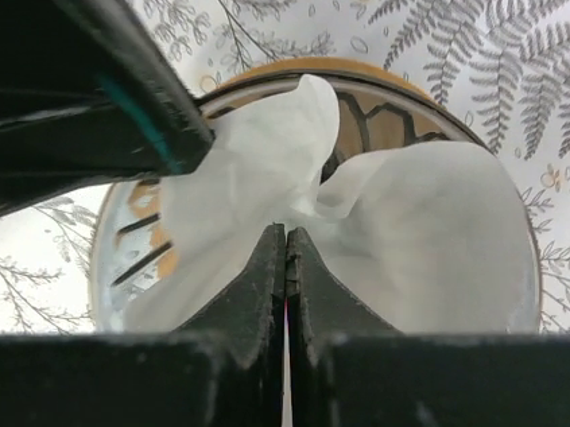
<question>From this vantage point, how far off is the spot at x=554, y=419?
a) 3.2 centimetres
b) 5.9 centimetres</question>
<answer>a) 3.2 centimetres</answer>
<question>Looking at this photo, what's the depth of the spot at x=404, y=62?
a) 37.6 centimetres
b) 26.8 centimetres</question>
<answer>b) 26.8 centimetres</answer>
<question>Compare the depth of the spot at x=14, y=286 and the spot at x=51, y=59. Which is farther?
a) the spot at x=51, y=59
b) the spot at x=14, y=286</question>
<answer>b) the spot at x=14, y=286</answer>
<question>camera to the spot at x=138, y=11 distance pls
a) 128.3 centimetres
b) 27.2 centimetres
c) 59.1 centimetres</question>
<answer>b) 27.2 centimetres</answer>
